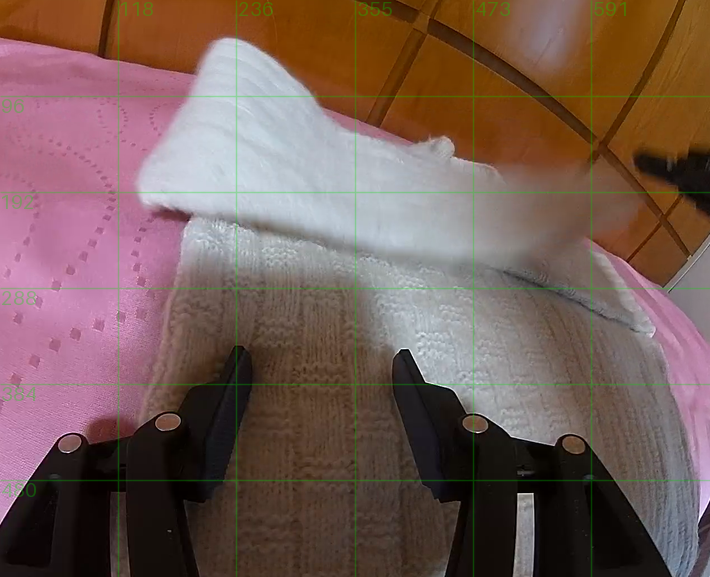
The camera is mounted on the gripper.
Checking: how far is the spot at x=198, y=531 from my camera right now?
2.9 inches

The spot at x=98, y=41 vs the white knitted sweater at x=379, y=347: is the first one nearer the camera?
no

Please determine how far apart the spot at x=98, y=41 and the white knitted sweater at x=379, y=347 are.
18.4 inches

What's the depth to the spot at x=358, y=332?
5.8 inches

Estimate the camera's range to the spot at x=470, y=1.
11.3 inches

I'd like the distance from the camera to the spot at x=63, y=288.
3.9 inches

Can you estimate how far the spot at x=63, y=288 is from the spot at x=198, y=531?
4.0 inches

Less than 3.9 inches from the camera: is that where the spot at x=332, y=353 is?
no

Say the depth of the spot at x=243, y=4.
10.6 inches

